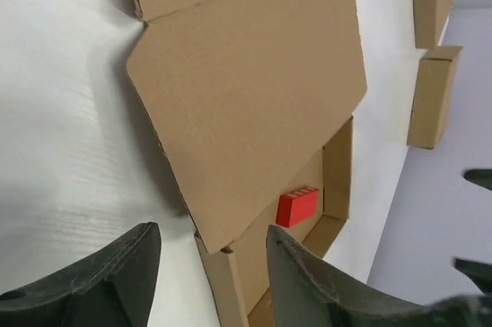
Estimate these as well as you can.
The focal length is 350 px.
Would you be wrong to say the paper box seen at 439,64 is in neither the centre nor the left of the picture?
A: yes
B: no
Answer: B
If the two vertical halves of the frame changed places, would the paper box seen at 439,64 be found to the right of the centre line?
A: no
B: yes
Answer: A
